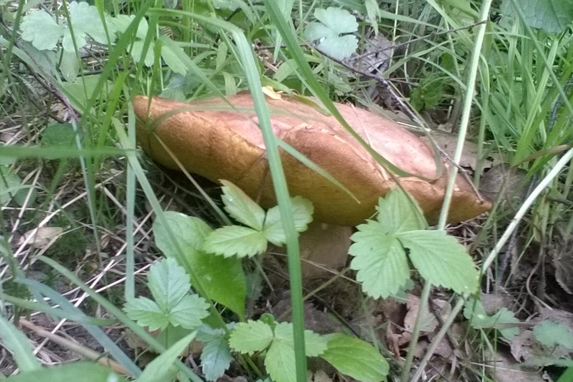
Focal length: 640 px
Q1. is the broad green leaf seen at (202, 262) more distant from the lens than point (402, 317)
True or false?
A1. False.

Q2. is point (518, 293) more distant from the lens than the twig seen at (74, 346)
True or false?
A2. True.

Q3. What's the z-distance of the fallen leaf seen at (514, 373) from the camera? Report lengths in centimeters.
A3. 30.6 centimeters.

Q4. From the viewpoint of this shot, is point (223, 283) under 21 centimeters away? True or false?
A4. False.

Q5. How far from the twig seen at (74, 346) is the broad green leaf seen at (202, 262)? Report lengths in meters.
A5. 0.064 meters.

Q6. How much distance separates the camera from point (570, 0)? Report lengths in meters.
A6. 0.307 meters.

